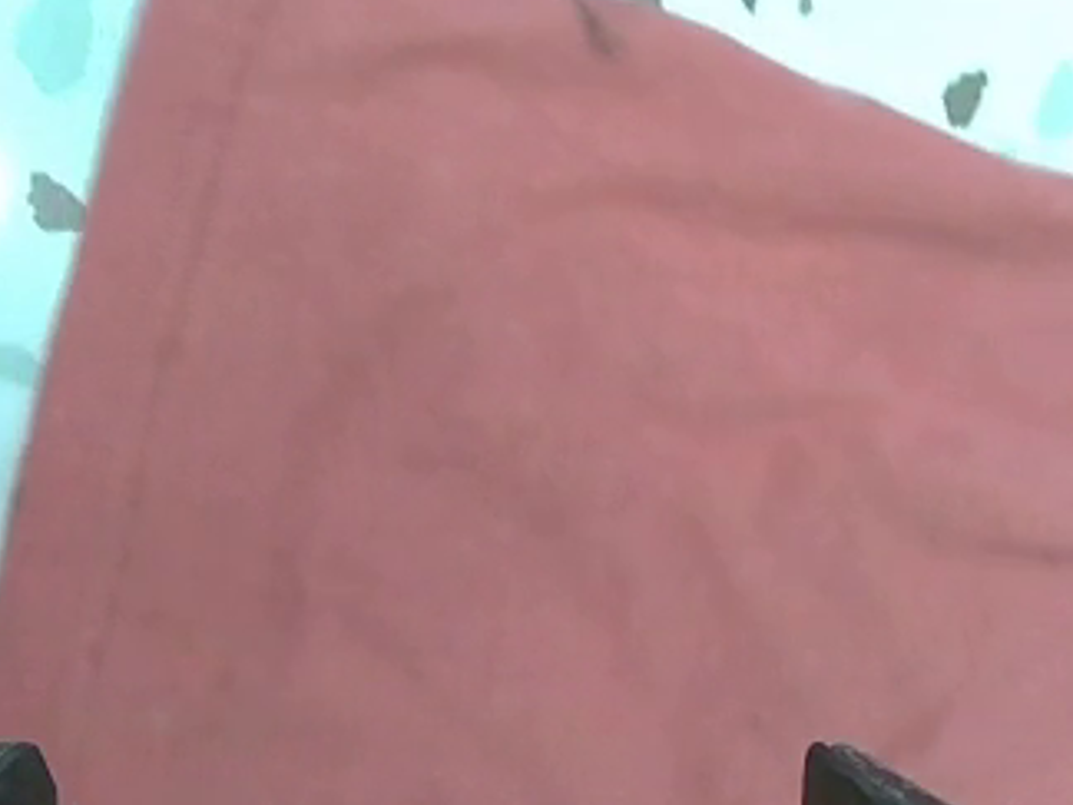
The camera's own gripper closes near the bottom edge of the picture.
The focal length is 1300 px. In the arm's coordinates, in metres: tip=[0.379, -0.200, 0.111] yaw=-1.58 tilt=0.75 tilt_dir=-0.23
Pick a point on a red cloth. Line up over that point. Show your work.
Red cloth: at (577, 415)
Going straight down, the gripper lands at: (334, 629)
Offset right in the picture ~ 0.047 m
Offset up in the picture ~ 0.040 m
Picture right, in the arm's axes = (cos(yaw), sin(yaw)) = (cos(-1.58), sin(-1.58)) = (-0.009, -1.000)
Picture up, in the arm's axes = (-sin(yaw), cos(yaw)) = (1.000, -0.009)
Move = offset right * picture right + offset up * picture up = 0.047 * (-0.009, -1.000) + 0.040 * (1.000, -0.009) = (0.040, -0.047) m
Goal = tip + move = (0.379, -0.200) + (0.040, -0.047) = (0.419, -0.247) m
Length of the move = sqrt(0.040**2 + (-0.047)**2) = 0.062 m
Lined up to begin with (within 0.02 m)? 0.062 >= 0.02, so no
